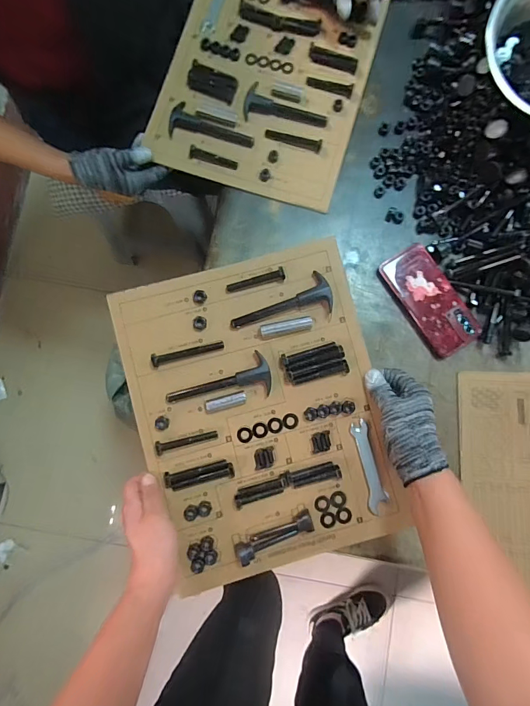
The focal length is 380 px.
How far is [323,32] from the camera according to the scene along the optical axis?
25.52 inches

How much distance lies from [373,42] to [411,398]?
60.9cm

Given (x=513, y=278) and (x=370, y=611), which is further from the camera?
(x=370, y=611)

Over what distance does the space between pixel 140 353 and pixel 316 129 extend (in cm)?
46.0

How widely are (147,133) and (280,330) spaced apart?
404 mm

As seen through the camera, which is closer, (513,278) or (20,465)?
(513,278)

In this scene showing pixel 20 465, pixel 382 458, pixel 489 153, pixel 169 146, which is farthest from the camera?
pixel 20 465

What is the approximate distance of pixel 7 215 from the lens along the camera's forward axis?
54.89 inches

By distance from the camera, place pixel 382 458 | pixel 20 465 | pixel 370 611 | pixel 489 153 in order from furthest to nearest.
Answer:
pixel 20 465 > pixel 370 611 > pixel 489 153 > pixel 382 458

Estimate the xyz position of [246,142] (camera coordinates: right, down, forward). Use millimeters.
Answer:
(-31, -342, 616)

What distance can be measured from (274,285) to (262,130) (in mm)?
297

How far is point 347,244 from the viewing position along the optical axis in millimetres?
599

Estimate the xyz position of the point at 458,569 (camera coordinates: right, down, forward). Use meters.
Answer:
(0.180, 0.202, 0.354)

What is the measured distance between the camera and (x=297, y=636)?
118.5 centimetres

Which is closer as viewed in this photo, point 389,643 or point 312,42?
point 312,42

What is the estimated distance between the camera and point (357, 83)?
2.083 ft

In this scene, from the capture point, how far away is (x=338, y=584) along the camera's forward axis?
4.080ft

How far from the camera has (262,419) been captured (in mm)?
492

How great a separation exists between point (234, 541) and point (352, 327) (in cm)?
31.0

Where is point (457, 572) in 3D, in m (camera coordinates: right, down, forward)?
(0.179, 0.204, 0.353)

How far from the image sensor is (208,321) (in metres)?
0.500

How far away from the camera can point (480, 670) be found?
31.2cm

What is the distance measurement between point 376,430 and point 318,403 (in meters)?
0.081
